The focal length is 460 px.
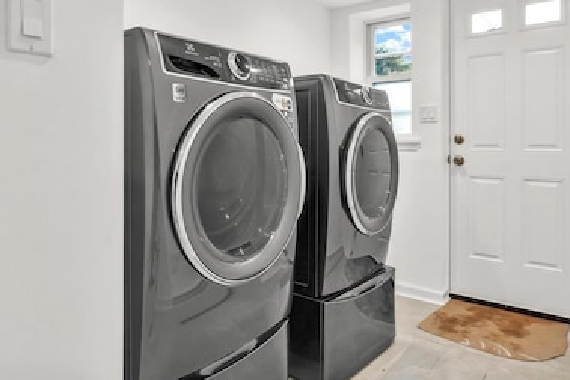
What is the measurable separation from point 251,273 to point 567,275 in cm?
229

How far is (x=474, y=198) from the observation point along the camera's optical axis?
10.2ft

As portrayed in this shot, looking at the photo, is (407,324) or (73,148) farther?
(407,324)

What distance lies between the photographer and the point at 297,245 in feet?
6.57

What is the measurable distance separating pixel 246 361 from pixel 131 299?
0.49m

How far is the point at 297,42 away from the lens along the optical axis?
126 inches

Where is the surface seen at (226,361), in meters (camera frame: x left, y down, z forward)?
(0.18, 0.51, 1.44)

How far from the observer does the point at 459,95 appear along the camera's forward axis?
3.10 metres

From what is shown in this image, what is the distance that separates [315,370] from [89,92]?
1574mm

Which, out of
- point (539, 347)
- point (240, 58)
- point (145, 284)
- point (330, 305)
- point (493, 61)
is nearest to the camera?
point (145, 284)

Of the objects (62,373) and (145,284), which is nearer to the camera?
(62,373)

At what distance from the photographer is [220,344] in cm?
140

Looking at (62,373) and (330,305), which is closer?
(62,373)

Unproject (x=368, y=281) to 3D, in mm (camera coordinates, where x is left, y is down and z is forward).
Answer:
(-391, 422, 2235)

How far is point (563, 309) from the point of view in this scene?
9.44 ft

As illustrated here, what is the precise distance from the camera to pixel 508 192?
2.99 meters

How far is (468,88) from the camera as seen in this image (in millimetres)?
3059

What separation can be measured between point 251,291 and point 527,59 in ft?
7.88

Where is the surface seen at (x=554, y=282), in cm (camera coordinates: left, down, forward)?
(-161, 54, 289)

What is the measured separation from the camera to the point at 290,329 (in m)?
2.06

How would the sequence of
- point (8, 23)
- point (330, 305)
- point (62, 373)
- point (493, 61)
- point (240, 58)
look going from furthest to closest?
1. point (493, 61)
2. point (330, 305)
3. point (240, 58)
4. point (62, 373)
5. point (8, 23)

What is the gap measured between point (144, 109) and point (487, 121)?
2.51 m

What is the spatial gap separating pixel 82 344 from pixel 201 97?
2.28 feet
